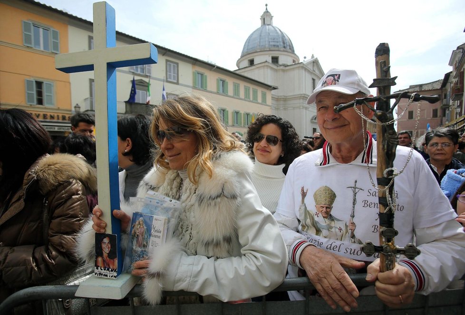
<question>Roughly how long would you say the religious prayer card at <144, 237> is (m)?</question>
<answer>Estimated 0.199 meters.</answer>
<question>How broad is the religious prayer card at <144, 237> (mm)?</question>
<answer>Probably around 102 millimeters.</answer>
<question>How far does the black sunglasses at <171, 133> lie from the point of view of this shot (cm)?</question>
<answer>Roughly 112.5 centimeters from the viewpoint.</answer>
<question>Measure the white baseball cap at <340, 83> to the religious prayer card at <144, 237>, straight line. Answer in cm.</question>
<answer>The distance is about 83.7 centimeters.</answer>
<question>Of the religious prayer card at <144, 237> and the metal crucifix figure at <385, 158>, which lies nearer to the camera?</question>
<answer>The metal crucifix figure is closer.</answer>
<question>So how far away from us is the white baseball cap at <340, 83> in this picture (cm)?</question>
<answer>Looks like 111.4 centimeters.</answer>
